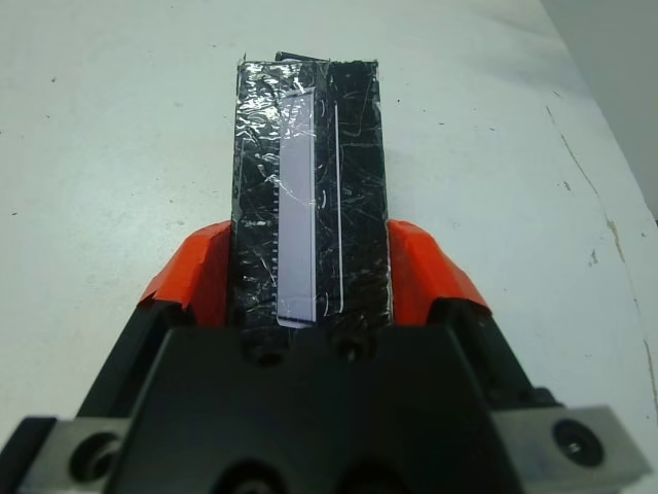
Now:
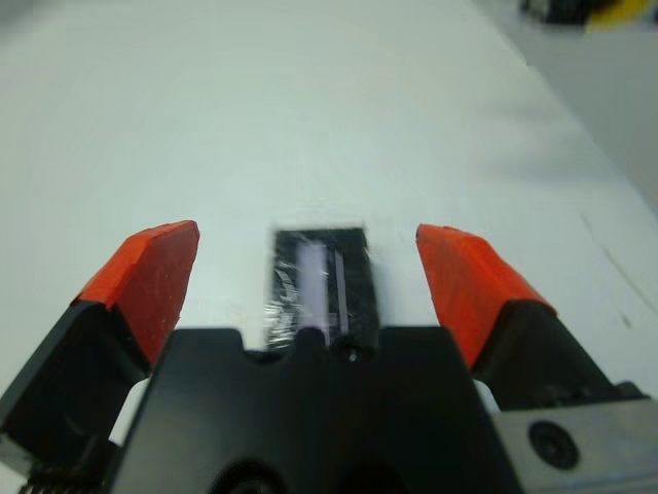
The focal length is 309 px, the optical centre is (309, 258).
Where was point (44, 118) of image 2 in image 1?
out of view
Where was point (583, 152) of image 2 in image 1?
[560, 68]
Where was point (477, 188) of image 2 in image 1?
[466, 75]
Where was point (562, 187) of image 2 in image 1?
[539, 91]
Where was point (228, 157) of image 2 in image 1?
out of view
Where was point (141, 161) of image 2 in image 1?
out of view
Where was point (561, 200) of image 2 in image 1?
[536, 101]
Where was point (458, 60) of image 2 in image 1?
out of view
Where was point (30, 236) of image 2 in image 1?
out of view
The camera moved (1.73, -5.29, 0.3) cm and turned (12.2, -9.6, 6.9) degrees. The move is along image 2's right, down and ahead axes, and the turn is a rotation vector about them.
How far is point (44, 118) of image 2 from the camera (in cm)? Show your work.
Match in image 1: out of view, so can't triangulate
Estimated depth ≈ 34.8 cm
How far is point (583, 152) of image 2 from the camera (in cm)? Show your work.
Match in image 1: (560, 68)
Lens distortion: too large to triangulate
Estimated depth ≈ 26.7 cm
